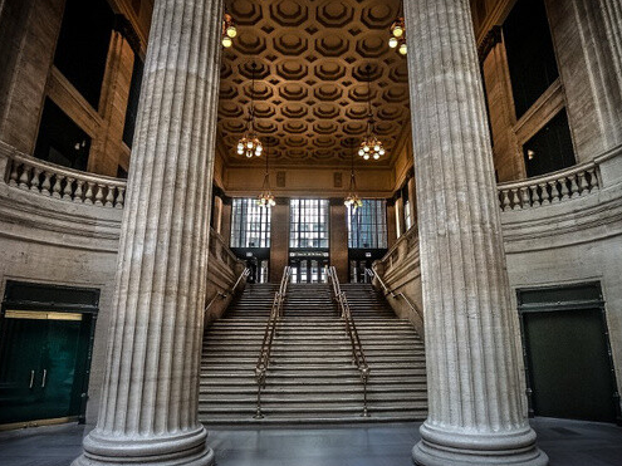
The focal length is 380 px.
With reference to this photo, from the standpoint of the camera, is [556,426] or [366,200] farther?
[366,200]

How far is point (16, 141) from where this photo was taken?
7.00m

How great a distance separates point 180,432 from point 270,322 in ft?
19.8

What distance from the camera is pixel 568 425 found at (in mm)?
6567

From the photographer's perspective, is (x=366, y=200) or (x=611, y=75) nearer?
(x=611, y=75)

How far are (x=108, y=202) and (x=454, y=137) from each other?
21.0 feet

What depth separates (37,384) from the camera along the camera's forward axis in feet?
20.2

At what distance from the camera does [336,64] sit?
14892 millimetres

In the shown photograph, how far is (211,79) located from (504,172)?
9.39m

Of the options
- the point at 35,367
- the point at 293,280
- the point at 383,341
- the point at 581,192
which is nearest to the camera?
the point at 35,367

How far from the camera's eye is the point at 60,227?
263 inches

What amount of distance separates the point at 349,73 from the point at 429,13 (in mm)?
10659

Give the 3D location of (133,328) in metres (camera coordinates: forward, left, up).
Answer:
(3.62, 1.78, -0.96)

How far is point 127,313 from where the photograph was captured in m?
3.67

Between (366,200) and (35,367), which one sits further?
(366,200)

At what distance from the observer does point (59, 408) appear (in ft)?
20.8

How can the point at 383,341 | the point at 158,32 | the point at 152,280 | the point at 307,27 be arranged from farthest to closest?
the point at 307,27, the point at 383,341, the point at 158,32, the point at 152,280

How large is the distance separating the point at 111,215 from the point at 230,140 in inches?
501

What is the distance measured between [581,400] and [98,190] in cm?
996

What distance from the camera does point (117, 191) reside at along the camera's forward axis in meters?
7.53

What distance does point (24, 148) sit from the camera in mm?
7205

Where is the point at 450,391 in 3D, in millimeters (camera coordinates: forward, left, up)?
(3954, -1451, -1667)

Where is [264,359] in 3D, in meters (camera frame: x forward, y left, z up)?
(7.91, 1.02, -2.74)
